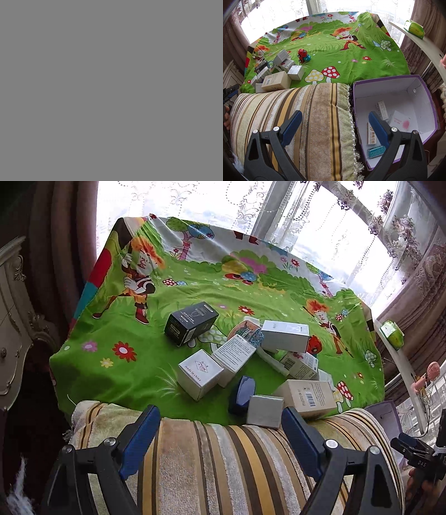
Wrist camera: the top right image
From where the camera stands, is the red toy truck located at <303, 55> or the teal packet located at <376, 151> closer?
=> The teal packet is closest.
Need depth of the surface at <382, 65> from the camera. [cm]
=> Roughly 26.7 centimetres.
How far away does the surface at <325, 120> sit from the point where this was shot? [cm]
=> Maybe 11.9 centimetres.
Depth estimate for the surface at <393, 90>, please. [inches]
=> Around 11.9 inches.
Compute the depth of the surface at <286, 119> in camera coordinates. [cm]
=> Estimated at 11.1 centimetres.
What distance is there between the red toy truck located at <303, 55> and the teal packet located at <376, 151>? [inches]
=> Estimated: 16.5 inches.
